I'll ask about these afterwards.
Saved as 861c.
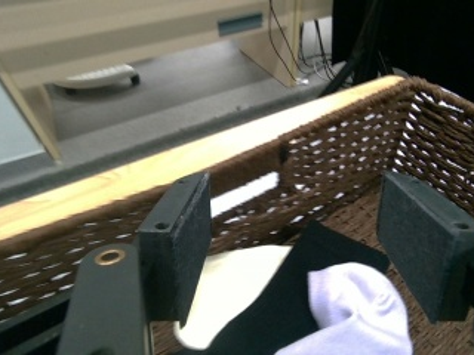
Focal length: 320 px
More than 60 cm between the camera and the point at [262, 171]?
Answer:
no
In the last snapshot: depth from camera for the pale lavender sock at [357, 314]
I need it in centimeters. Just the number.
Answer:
19.3
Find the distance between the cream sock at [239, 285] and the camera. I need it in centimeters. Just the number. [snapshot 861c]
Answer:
25.1
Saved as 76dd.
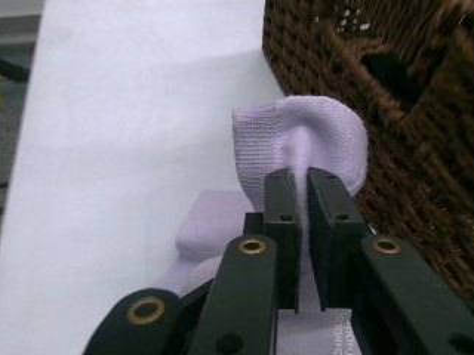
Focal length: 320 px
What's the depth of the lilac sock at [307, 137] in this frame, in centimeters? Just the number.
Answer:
9.8
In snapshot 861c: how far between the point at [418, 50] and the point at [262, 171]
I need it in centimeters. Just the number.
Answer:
122.6
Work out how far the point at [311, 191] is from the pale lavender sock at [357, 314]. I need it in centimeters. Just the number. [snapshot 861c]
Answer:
11.4
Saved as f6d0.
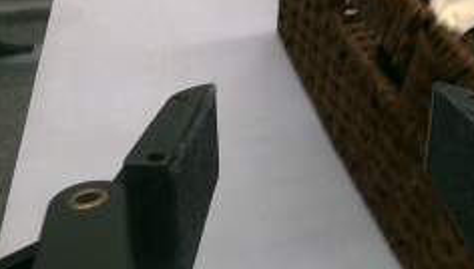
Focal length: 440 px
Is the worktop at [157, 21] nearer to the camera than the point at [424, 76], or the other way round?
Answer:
point at [424, 76]
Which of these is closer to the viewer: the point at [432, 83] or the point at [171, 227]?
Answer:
point at [171, 227]
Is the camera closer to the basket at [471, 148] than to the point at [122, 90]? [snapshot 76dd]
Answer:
yes
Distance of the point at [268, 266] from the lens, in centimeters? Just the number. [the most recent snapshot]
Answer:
22.9
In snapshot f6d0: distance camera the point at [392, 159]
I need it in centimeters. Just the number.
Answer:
20.9
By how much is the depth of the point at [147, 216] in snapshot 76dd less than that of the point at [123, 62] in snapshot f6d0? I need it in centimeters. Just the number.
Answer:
14.1
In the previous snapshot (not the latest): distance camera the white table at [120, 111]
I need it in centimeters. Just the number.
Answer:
23.7
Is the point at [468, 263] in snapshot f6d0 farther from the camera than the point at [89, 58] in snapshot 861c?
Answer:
no
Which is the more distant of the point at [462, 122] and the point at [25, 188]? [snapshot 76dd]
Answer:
point at [25, 188]
